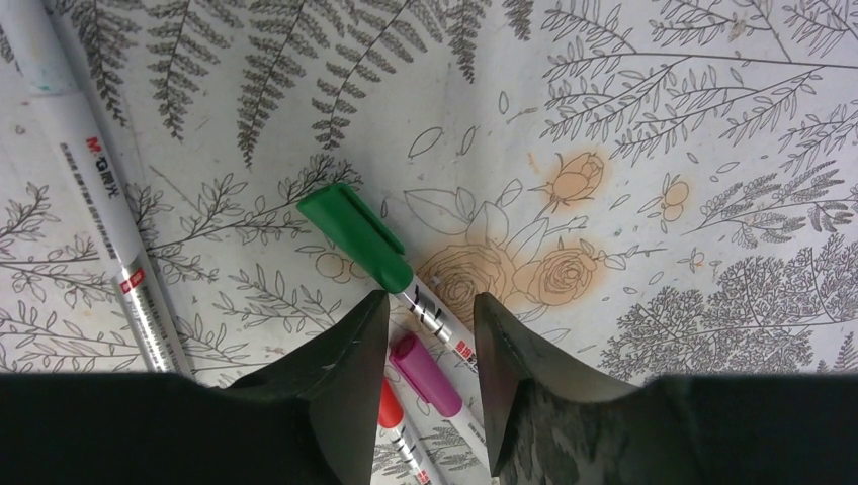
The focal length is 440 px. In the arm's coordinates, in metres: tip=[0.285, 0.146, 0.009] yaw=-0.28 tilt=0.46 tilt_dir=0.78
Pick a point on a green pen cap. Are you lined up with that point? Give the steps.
Green pen cap: at (332, 206)
Where the gripper would land: (429, 298)
Gap right in the image: about -0.029 m
Gap up in the image: about 0.039 m
Image right, in the arm's axes = (cos(yaw), sin(yaw)) = (cos(-0.28), sin(-0.28)) = (0.961, -0.276)
Image up, in the arm's axes = (-sin(yaw), cos(yaw)) = (0.276, 0.961)
Move = gap right * image right + gap up * image up = -0.029 * (0.961, -0.276) + 0.039 * (0.276, 0.961) = (-0.017, 0.045) m
New position = tip + move = (0.285, 0.146) + (-0.017, 0.045) = (0.268, 0.191) m
Length of the move = sqrt((-0.017)^2 + 0.045^2) = 0.048 m
Lined up (within 0.02 m)? 0.048 >= 0.02, so no
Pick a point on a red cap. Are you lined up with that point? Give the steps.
Red cap: at (392, 409)
Where the gripper would land: (429, 298)
Gap right in the image: about -0.016 m
Gap up in the image: about -0.050 m
Image right, in the arm's axes = (cos(yaw), sin(yaw)) = (cos(-0.28), sin(-0.28)) = (0.961, -0.276)
Image up, in the arm's axes = (-sin(yaw), cos(yaw)) = (0.276, 0.961)
Move = gap right * image right + gap up * image up = -0.016 * (0.961, -0.276) + (-0.050) * (0.276, 0.961) = (-0.029, -0.044) m
New position = tip + move = (0.285, 0.146) + (-0.029, -0.044) = (0.256, 0.102) m
Length of the move = sqrt((-0.029)^2 + (-0.044)^2) = 0.053 m
Lined up (within 0.02 m)? 0.053 >= 0.02, so no
